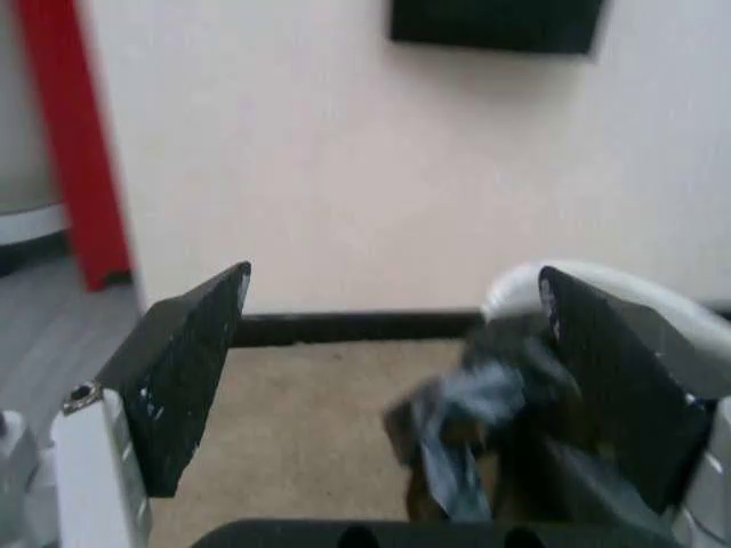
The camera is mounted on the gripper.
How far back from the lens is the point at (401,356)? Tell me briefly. 666 mm from the camera.
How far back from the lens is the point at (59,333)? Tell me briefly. 665 mm from the camera.
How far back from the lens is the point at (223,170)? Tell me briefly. 546 mm from the camera.
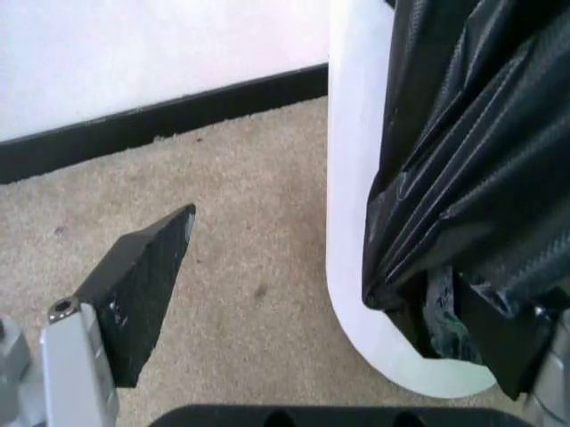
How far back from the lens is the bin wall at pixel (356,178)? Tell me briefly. 208 mm from the camera.
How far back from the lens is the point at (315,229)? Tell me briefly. 406 mm from the camera.
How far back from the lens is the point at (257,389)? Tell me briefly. 287 mm from the camera.
